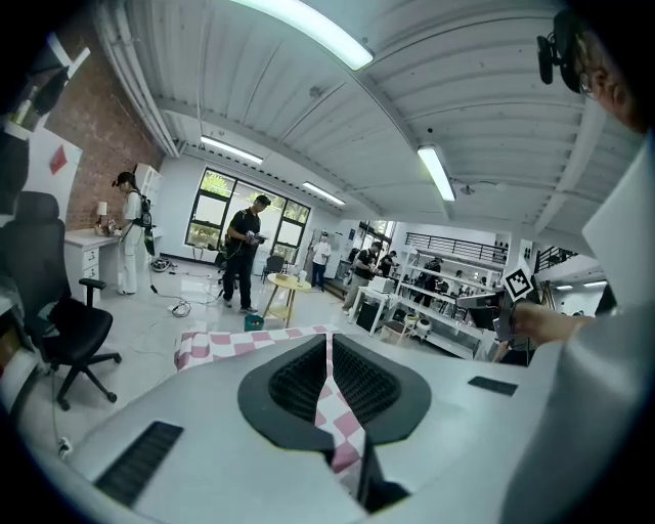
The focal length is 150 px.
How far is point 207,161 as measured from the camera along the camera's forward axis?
3.693m

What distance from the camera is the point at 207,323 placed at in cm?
179.3

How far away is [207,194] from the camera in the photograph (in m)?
4.105

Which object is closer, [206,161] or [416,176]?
[416,176]

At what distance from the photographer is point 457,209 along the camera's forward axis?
10.436ft

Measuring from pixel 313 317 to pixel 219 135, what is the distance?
4.769 meters

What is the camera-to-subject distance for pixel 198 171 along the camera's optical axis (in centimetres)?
361.4

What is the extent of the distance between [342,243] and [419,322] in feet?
15.888

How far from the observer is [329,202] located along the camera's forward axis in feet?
21.002

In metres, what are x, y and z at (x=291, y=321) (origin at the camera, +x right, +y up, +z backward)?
(-0.710, -1.134, -2.744)

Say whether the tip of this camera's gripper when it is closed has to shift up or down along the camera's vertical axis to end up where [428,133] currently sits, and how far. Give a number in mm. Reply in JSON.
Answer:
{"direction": "up", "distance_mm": 1819}

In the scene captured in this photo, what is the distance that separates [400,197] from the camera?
3.858 meters

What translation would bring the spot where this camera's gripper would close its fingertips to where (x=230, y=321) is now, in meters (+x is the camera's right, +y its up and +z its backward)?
(-1.529, -0.887, -1.971)

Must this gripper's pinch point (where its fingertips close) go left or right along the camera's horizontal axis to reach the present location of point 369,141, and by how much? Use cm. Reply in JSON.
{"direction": "right", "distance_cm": 66.5}

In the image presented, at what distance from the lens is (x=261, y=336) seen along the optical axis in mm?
726

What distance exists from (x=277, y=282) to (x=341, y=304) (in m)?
2.965

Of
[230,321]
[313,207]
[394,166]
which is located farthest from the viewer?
[313,207]

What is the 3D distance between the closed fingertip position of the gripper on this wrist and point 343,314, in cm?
400.7

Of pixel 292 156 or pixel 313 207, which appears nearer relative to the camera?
pixel 292 156

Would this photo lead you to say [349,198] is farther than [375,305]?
Yes

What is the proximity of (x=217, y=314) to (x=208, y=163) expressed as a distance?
4.795m

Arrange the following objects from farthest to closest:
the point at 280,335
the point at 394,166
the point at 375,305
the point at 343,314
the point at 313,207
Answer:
1. the point at 313,207
2. the point at 343,314
3. the point at 375,305
4. the point at 394,166
5. the point at 280,335

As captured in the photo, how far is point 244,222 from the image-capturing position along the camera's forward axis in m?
2.227

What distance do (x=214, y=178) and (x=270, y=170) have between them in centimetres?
194.3

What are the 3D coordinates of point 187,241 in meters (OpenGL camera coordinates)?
(-4.600, 0.656, -4.011)

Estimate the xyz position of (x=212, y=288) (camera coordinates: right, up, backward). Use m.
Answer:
(-2.565, -0.593, -2.921)

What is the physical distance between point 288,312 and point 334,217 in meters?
5.566
